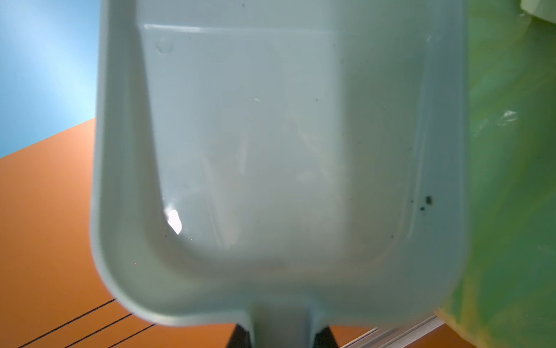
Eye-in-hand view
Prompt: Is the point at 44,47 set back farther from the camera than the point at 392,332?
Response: no

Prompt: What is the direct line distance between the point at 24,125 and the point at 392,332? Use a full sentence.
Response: The vector from the point at 24,125 to the point at 392,332 has a length of 0.714 m.

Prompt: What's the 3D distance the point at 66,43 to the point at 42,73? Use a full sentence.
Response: The distance separating the point at 66,43 and the point at 42,73 is roughly 0.036 m.

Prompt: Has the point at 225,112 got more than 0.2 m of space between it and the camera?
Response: no

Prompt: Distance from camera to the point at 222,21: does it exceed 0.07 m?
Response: yes

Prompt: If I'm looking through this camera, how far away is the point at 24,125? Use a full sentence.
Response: The point at 24,125 lies at roughly 0.233 m from the camera.

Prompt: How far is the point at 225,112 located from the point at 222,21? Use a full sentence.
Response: From the point at 225,112 to the point at 222,21 it is 0.032 m.

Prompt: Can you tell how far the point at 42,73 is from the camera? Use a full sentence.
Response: The point at 42,73 lies at roughly 0.221 m from the camera.

